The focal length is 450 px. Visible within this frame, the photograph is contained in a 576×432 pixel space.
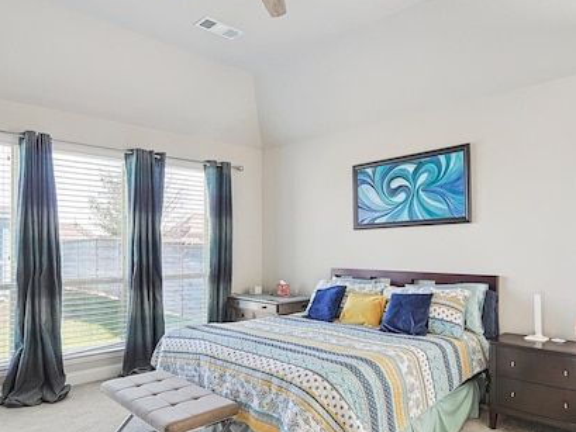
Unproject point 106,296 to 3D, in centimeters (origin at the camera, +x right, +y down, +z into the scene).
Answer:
(-190, 84, 472)

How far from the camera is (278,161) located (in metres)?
5.94

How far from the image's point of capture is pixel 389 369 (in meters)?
2.75

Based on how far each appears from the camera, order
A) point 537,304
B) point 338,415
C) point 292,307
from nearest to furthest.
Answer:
point 338,415 < point 537,304 < point 292,307

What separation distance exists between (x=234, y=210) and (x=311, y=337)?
9.15ft

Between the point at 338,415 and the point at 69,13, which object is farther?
the point at 69,13

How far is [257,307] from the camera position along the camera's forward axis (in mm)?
5122

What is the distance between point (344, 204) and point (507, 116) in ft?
6.17

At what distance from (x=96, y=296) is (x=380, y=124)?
344 centimetres

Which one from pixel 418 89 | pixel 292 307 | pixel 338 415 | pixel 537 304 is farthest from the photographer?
pixel 292 307

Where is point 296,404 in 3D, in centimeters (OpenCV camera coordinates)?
(5, 100, 235)

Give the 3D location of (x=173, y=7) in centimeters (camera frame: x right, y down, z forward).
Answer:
(-88, -161, 363)

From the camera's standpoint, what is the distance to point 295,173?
5703 millimetres

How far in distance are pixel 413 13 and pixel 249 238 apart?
3.33m

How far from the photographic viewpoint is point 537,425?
3320 millimetres

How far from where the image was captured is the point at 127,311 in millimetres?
4751

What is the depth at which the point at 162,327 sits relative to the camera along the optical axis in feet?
16.0

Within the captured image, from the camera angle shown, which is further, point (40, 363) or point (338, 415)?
point (40, 363)

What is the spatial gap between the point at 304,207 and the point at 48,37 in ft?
10.1

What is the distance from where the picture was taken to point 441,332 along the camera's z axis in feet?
11.5

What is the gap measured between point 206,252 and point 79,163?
175cm

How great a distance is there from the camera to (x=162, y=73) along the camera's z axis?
4.55m
